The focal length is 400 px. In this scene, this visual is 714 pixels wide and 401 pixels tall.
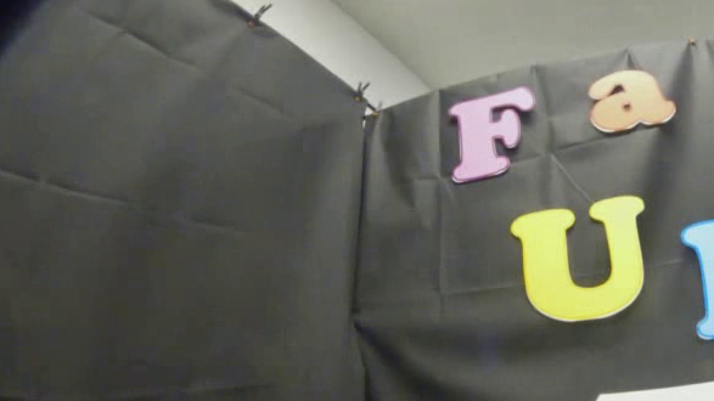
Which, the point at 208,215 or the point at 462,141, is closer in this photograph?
the point at 208,215

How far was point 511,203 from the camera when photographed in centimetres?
101.9

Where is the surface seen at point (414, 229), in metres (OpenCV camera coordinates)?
(0.174, 0.099, 1.178)

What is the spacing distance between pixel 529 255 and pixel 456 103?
73.3cm

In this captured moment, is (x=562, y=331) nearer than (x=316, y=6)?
Yes

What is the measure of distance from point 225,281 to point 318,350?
1.072 ft

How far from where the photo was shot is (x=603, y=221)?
816 millimetres

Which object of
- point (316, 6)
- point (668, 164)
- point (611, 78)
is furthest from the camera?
point (316, 6)

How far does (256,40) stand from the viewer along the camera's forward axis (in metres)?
1.209

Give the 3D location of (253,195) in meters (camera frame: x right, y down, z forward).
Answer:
(-0.284, -0.025, 1.036)

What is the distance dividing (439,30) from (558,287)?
2410mm

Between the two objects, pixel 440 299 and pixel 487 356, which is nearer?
pixel 487 356

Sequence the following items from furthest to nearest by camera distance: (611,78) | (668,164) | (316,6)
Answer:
1. (316,6)
2. (611,78)
3. (668,164)

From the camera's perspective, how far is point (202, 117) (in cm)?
98.4

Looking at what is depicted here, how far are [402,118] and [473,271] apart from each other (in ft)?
2.529

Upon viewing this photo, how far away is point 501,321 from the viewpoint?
876 millimetres

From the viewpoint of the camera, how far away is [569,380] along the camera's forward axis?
707 mm

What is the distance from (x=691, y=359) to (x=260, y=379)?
101.1cm

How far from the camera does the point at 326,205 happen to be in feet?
3.999

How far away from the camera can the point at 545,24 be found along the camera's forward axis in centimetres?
222.0

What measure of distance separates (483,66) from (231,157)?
238.1 centimetres

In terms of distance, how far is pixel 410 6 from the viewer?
244.4cm

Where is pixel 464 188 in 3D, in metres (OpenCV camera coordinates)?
(0.321, -0.042, 1.148)
